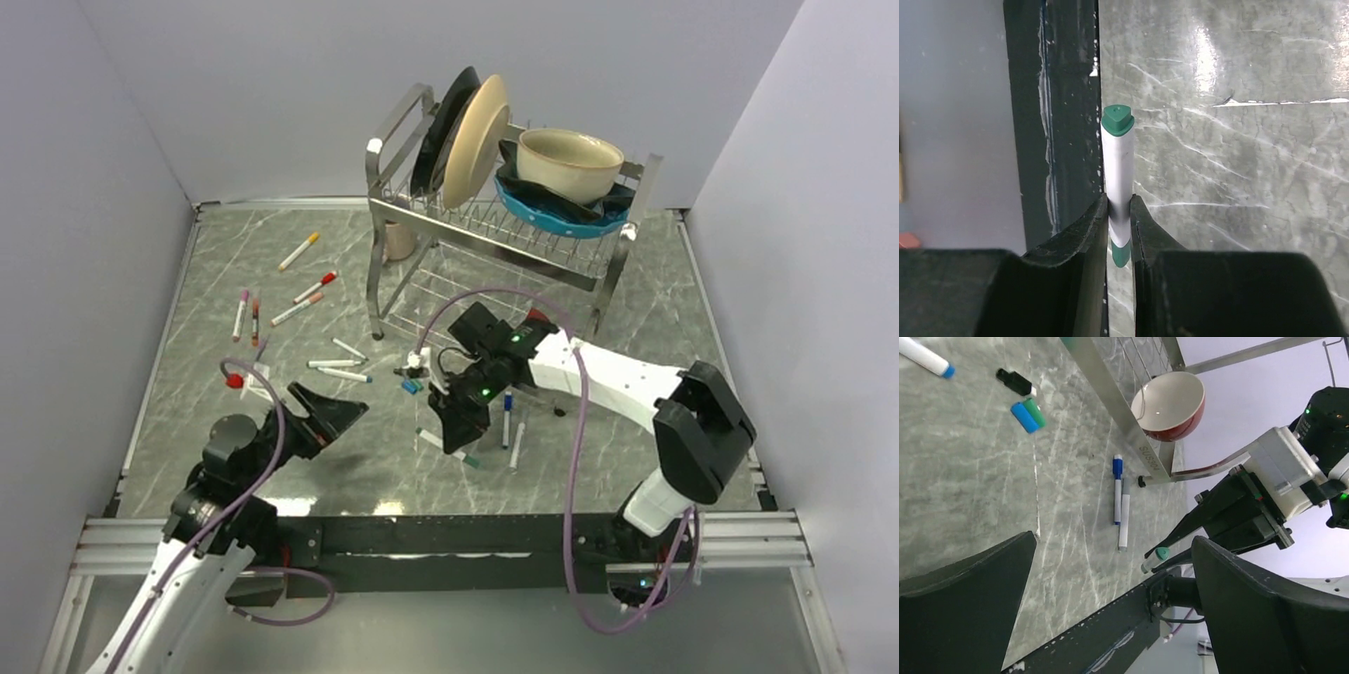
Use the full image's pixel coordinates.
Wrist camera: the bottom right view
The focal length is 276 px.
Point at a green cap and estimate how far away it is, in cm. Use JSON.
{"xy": [1037, 411], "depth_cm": 28.5}
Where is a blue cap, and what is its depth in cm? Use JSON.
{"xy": [1024, 415], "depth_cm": 27.2}
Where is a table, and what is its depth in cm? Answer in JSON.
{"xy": [984, 492], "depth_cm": 23.9}
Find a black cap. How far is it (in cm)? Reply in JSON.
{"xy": [1013, 382], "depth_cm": 26.1}
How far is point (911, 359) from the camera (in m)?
0.193
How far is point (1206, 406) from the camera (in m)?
0.832
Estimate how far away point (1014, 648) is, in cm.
25.7
